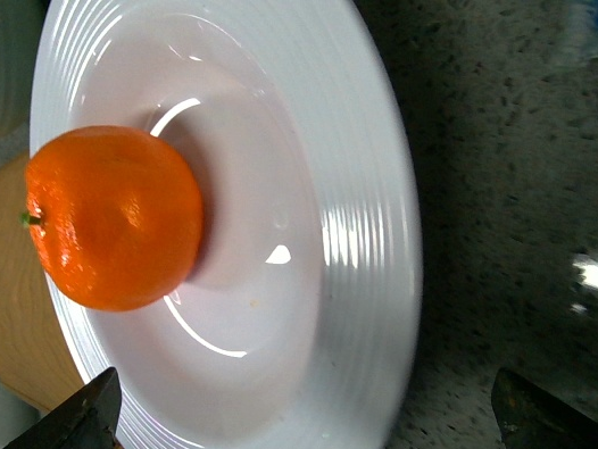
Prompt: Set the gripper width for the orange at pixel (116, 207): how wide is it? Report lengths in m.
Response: 0.062m

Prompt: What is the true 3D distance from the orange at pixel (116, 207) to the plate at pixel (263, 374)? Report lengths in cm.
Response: 7.9cm

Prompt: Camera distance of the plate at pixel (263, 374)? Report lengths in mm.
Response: 169mm

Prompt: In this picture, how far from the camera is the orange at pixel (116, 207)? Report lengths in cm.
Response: 15.2cm

